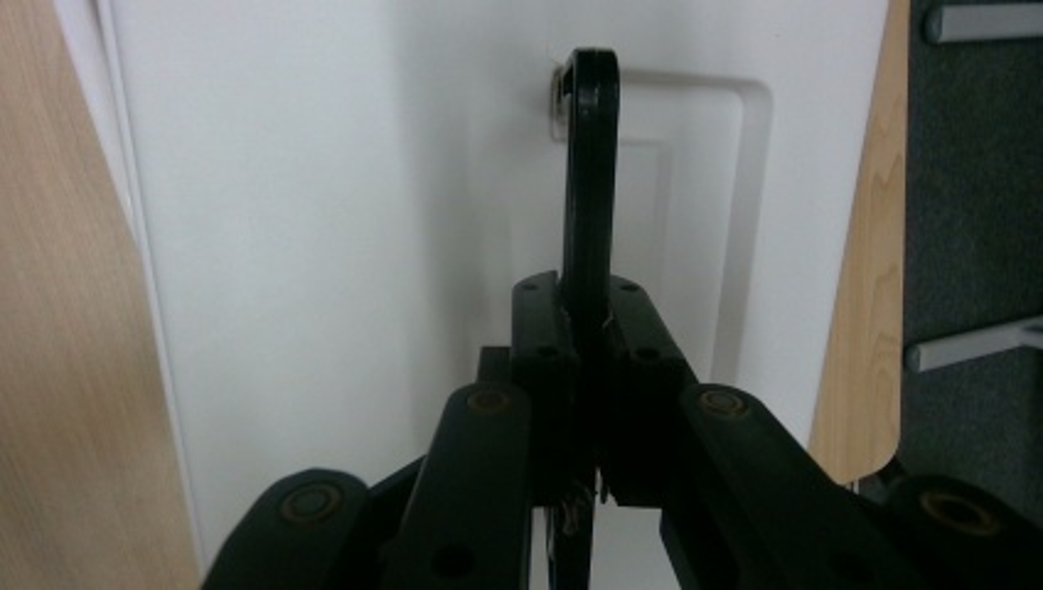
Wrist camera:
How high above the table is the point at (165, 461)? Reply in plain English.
It's 0 millimeters up.
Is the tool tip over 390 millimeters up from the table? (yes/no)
no
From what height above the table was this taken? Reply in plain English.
It's 287 millimeters up.
